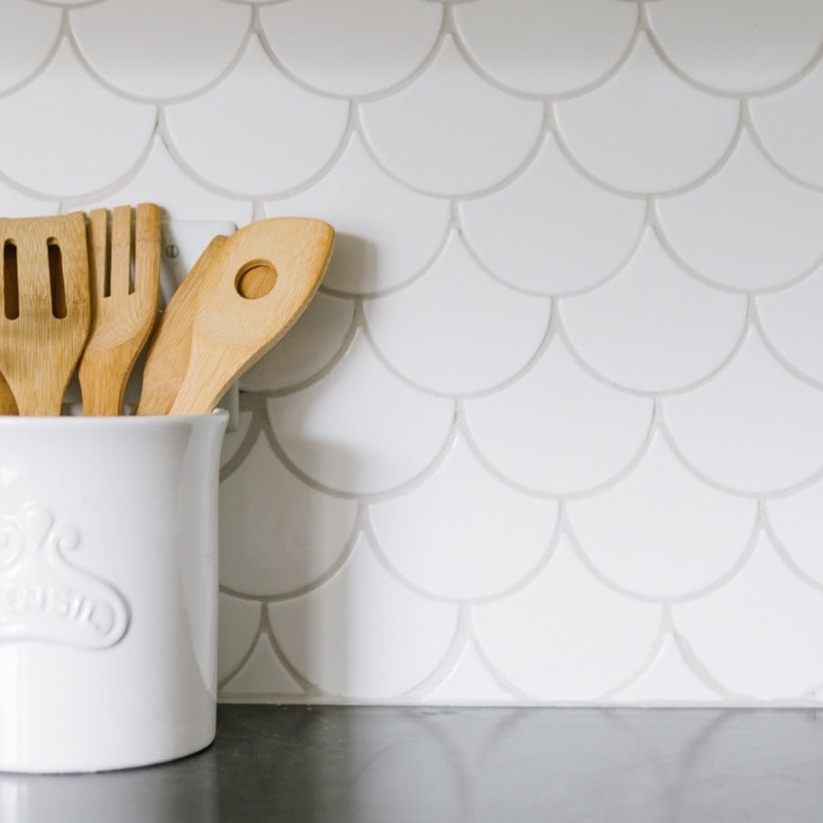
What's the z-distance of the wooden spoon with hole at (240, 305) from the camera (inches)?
36.3 in

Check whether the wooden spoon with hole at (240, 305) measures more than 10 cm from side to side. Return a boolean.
false

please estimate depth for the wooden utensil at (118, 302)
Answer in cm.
93.7 cm

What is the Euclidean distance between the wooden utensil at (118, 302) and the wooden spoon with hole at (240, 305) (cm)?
7.3 cm

